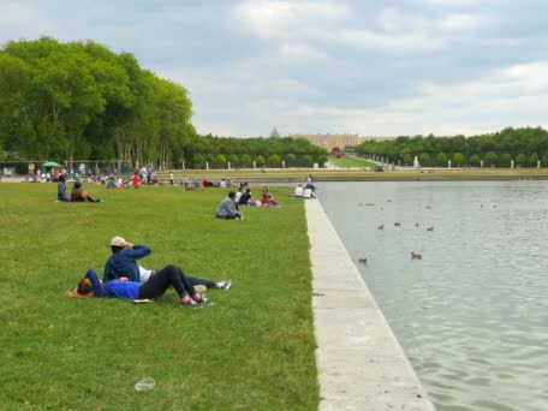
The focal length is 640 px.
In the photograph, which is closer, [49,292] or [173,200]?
[49,292]

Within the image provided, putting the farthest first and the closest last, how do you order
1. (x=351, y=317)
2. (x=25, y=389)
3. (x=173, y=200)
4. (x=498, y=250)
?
(x=173, y=200)
(x=498, y=250)
(x=351, y=317)
(x=25, y=389)

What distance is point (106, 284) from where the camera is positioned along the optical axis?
9520mm

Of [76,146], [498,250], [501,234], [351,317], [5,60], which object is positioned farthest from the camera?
[76,146]

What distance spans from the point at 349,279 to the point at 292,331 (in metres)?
4.14

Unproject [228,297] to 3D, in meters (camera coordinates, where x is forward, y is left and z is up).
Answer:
(9.69, 0.68, -1.39)

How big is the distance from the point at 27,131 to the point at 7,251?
52.2m

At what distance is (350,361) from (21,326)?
3.86m

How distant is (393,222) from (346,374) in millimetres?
19033

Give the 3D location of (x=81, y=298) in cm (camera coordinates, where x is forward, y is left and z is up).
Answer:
(921, 276, -133)

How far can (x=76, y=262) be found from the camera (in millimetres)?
12197

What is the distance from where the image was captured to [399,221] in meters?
25.5

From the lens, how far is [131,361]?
21.4 ft

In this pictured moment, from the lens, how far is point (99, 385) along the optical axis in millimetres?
5795

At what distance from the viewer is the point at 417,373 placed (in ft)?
25.1

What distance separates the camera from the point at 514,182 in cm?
6582

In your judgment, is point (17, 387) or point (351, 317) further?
point (351, 317)

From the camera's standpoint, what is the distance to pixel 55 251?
13348mm

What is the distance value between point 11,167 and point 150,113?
60.0 ft

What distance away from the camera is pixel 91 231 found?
55.8ft

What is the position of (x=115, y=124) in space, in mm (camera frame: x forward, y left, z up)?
(71731, 17621, 9049)

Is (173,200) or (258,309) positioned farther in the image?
(173,200)

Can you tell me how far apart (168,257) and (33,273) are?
3.11 m
